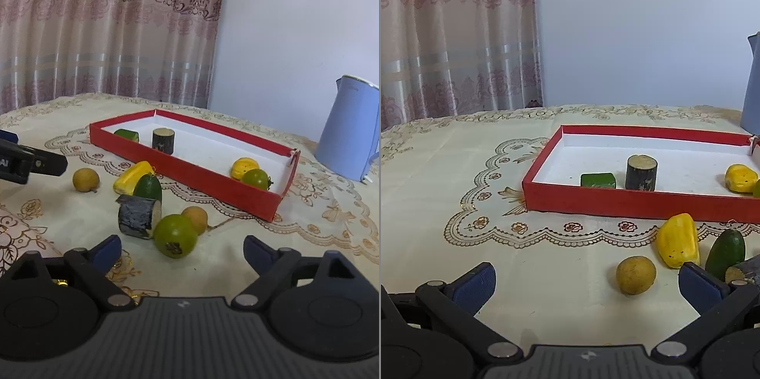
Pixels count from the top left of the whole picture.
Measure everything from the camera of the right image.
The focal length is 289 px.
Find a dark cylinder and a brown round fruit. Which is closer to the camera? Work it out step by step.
Dark cylinder: pixel (641, 172), depth ≈ 30.5 cm
Brown round fruit: pixel (636, 275), depth ≈ 19.6 cm
Compare the depths: 19.6 < 30.5
Answer: brown round fruit
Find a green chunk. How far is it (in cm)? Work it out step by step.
Position in the image: (598, 180)
Endpoints: (580, 180), (616, 180)
Span in pixels = 616 − 580 = 36 px
Real span ≈ 3.6 cm
Depth = focal length × real span ÷ span in pixels = 289 × 3.6 ÷ 36 = 28.9 cm
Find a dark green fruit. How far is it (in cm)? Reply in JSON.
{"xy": [726, 252], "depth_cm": 20.2}
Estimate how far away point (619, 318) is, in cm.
18.6
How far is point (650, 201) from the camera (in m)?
0.272
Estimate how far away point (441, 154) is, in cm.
45.4
